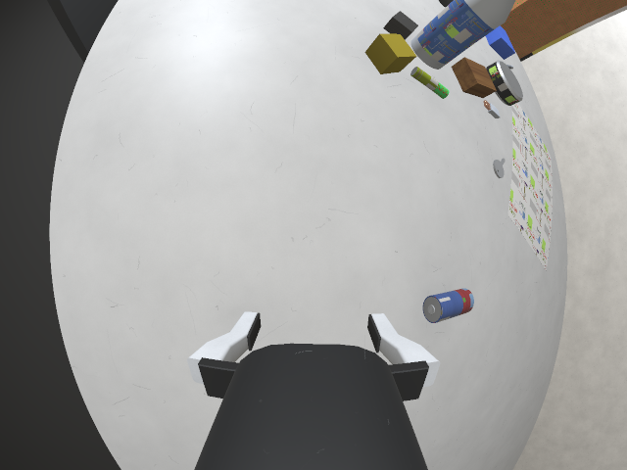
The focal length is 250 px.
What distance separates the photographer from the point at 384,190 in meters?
0.20

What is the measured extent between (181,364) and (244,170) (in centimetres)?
14.9

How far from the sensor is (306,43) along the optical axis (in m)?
0.19

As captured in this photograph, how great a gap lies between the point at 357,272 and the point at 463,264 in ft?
0.44

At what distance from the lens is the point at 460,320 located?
22.7cm

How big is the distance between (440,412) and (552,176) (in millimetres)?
549

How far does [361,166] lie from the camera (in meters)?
0.20

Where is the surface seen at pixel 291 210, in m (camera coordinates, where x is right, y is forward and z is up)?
(-0.016, 0.176, 0.018)

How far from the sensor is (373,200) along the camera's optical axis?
197mm

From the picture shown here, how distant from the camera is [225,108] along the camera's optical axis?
16.4 centimetres

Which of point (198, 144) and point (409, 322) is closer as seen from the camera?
point (198, 144)

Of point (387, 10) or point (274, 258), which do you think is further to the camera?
point (387, 10)

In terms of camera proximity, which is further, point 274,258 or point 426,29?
point 426,29

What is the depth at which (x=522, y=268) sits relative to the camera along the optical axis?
281mm

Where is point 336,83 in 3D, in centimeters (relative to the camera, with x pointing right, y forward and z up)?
(2.1, 19.4, 13.8)

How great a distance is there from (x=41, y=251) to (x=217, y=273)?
0.99 m

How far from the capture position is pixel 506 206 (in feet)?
0.88
